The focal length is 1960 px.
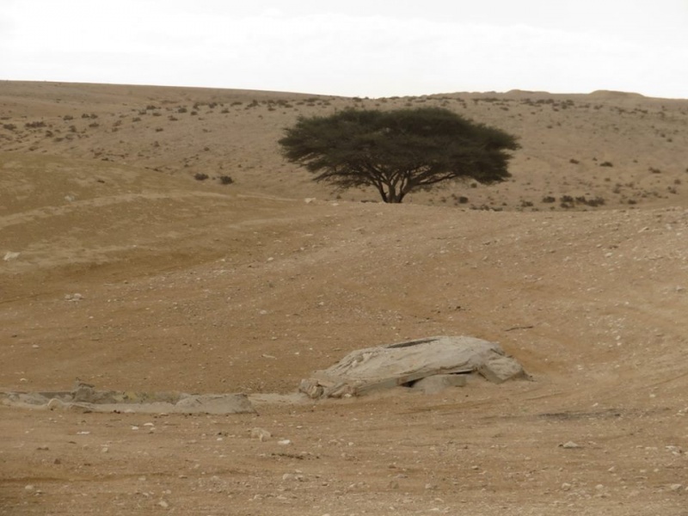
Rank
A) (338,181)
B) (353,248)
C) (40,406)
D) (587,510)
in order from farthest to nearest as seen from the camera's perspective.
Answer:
1. (338,181)
2. (353,248)
3. (40,406)
4. (587,510)

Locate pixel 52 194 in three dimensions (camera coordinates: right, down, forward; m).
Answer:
(-4.57, -0.99, 30.83)

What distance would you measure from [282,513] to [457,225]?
62.4 feet

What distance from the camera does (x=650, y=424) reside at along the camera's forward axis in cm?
1580

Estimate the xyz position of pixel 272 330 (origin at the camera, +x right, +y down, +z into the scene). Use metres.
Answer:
(-0.85, 0.86, 23.19)

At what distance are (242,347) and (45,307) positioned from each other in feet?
11.4

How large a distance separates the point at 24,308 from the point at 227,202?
379 inches

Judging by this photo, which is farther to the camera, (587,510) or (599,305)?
(599,305)

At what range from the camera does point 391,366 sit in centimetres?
1946

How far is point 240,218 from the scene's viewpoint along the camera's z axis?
32153mm

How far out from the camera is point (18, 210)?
29.5m

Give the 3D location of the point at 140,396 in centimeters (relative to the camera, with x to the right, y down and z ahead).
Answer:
(-190, 129, 1831)

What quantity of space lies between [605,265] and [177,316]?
18.0 feet

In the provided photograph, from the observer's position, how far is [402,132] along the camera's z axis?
48.6 metres

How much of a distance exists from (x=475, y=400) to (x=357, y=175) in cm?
3199

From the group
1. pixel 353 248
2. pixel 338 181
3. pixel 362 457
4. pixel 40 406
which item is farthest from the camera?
pixel 338 181

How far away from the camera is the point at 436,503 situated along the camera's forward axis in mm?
11540

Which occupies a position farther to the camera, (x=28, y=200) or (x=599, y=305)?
(x=28, y=200)

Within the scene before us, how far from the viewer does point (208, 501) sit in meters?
11.3

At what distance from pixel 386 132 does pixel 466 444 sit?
3419 centimetres

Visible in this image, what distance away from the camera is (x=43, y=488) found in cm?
1155

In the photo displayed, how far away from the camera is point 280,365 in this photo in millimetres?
21272

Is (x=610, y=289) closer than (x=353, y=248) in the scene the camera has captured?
Yes
